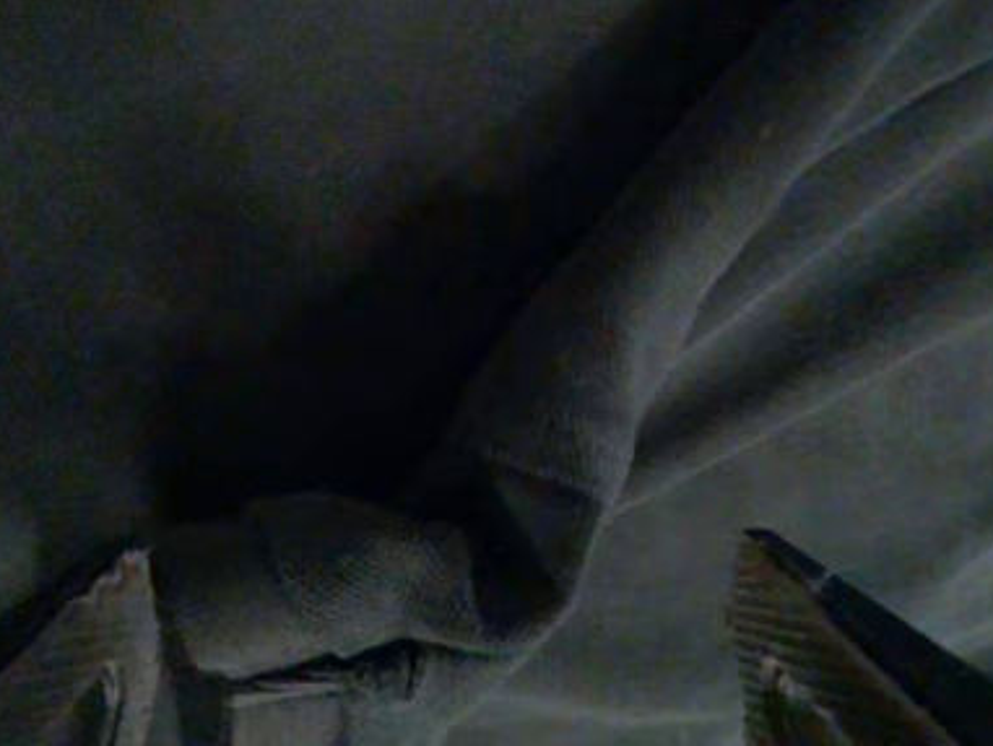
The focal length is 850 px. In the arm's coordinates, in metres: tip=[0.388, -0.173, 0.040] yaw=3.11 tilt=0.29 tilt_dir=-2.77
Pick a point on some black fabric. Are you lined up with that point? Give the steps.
Black fabric: at (266, 209)
Where the gripper would land: (416, 516)
Error right in the image ≈ -0.015 m
Error up in the image ≈ 0.033 m
Image right, in the arm's axes = (cos(yaw), sin(yaw)) = (cos(3.11), sin(3.11)) = (-1.000, 0.032)
Image up, in the arm's axes = (-sin(yaw), cos(yaw)) = (-0.032, -1.000)
Move = error right · image right + error up · image up = -0.015 · (-1.000, 0.032) + 0.033 · (-0.032, -1.000) = (0.014, -0.033) m
Target = tip + move = (0.388, -0.173) + (0.014, -0.033) = (0.402, -0.206) m
Length of the move = √(0.014² + (-0.033)²) = 0.036 m
Lined up (within 0.02 m)? 0.036 ≥ 0.02, so no
